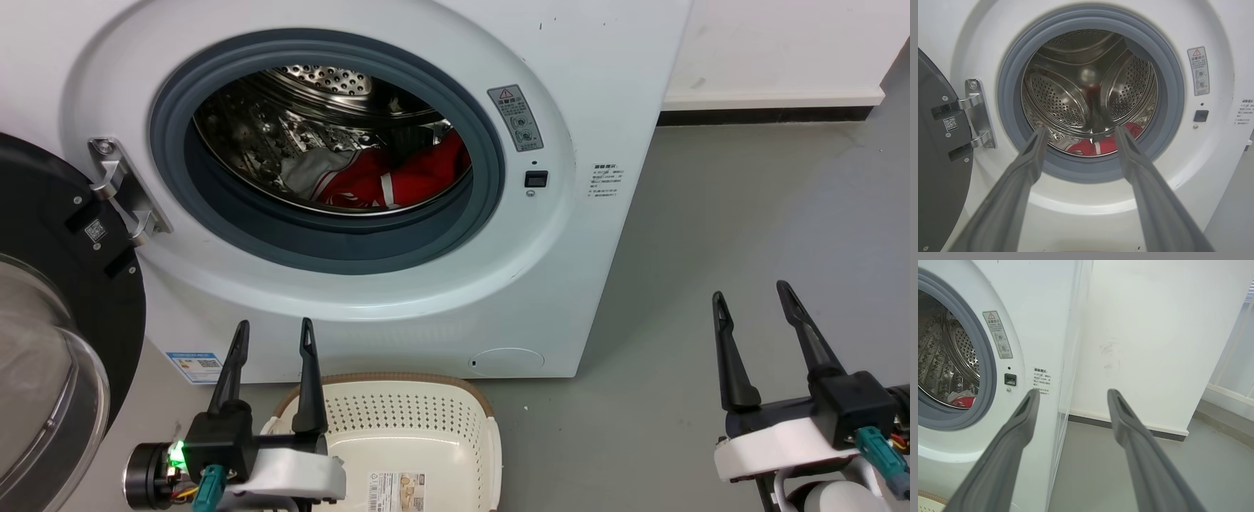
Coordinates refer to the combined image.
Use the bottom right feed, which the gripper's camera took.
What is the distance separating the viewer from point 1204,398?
1.514 metres

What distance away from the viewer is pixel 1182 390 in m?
0.940

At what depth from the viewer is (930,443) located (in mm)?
403

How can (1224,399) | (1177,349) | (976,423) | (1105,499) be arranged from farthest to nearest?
(1224,399) → (1177,349) → (1105,499) → (976,423)

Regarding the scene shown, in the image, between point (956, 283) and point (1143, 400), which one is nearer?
point (956, 283)

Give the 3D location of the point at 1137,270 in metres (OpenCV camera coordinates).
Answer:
(0.222, -0.494, 0.744)

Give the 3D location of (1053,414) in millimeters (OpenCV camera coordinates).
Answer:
(-62, 54, 323)

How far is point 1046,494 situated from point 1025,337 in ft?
1.241

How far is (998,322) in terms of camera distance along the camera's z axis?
27.9 centimetres

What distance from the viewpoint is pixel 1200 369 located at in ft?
2.936

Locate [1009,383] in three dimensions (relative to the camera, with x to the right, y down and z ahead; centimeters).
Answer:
(-14.8, -0.6, 32.1)

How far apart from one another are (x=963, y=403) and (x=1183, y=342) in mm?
953

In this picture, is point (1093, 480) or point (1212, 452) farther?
point (1212, 452)

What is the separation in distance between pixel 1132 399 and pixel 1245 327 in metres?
0.973

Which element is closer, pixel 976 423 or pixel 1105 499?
pixel 976 423

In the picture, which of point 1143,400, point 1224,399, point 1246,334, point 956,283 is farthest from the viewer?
point 1224,399

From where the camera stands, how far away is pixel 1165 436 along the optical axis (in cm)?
104.6

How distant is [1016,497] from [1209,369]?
3.216 ft

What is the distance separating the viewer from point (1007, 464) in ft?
0.213

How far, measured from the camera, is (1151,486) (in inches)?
2.53

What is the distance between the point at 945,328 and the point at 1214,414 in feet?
5.685

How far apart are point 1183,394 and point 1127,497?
588 mm

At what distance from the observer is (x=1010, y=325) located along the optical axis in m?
0.277
